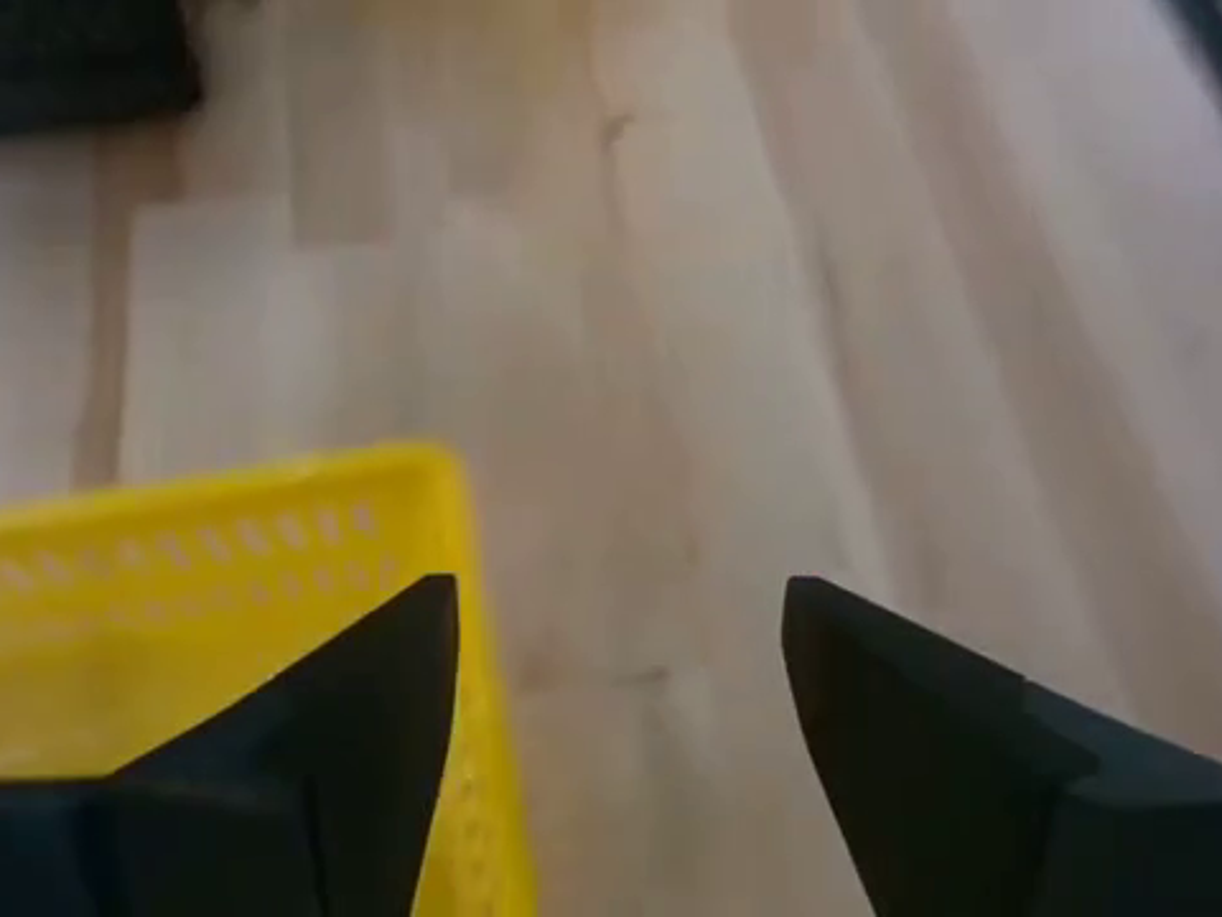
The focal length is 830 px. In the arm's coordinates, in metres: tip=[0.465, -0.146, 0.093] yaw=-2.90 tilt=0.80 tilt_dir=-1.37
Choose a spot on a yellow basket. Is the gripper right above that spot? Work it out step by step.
Yellow basket: pixel (1, 645)
Going straight down, the gripper lands at: (590, 697)
Error right in the picture: about -0.115 m
Error up in the picture: about 0.008 m
Picture right, in the arm's axes = (cos(yaw), sin(yaw)) = (cos(-2.90), sin(-2.90)) = (-0.971, -0.239)
Picture up, in the arm's axes = (-sin(yaw), cos(yaw)) = (0.239, -0.971)
Move = error right * picture right + error up * picture up = -0.115 * (-0.971, -0.239) + 0.008 * (0.239, -0.971) = (0.114, 0.020) m
Goal = tip + move = (0.465, -0.146) + (0.114, 0.020) = (0.579, -0.126) m
Length of the move = sqrt(0.114^2 + 0.020^2) = 0.116 m
Lined up (within 0.02 m)? 0.116 >= 0.02, so no
